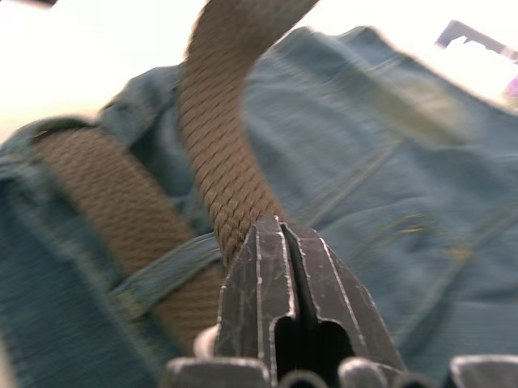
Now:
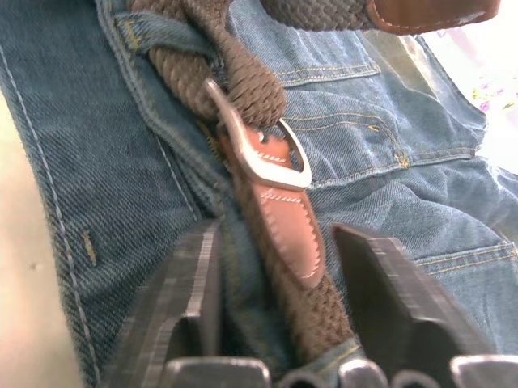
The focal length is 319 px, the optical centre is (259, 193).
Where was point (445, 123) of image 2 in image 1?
[499, 171]
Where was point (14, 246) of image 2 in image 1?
out of view
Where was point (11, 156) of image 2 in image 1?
out of view
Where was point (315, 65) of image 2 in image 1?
[327, 186]
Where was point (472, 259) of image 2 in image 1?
out of view
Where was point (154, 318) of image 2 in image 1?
on the gripper
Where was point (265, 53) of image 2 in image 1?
hidden
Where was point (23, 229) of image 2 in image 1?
out of view
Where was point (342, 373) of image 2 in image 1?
on the gripper
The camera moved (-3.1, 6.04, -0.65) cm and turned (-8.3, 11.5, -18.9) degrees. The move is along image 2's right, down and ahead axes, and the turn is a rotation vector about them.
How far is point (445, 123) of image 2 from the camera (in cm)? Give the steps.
Match in image 1: (499, 171)
Lens distortion: small
With the camera's turn undone = (499, 171) rotated by (8.3, -11.5, 18.9) degrees = (414, 191)
Shift in y = 191 - 123 = 68 px
Pixels from centre = 191 - 193 = -2 px
Depth = (focal length × move down - pixels from centre × move ahead) / shift = (319 × 6.04 - (-2) × (-0.65)) / 68 = (1926.76 - 1.3) / 68 = 1925.46 / 68 = 28.3 cm
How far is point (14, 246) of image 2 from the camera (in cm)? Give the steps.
Match in image 1: out of view, so can't triangulate
Depth by eye ≈ 7.0 cm
